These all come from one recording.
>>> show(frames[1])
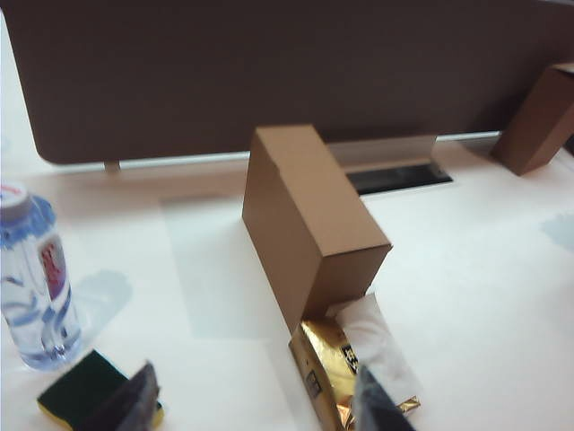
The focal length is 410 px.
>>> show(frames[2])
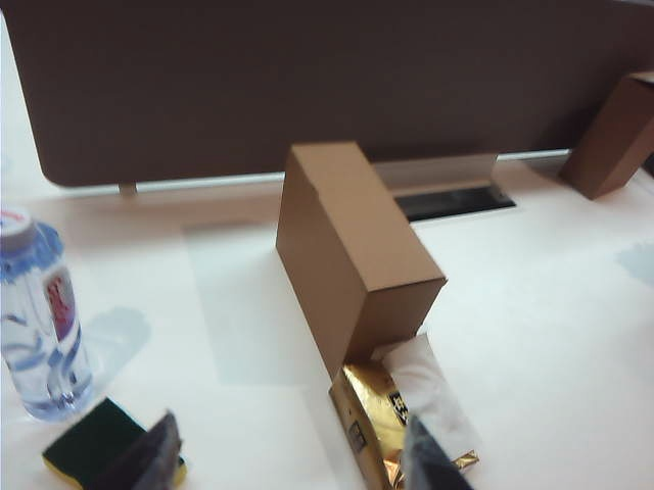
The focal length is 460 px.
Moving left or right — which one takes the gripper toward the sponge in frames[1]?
left

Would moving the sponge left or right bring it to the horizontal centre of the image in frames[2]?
right

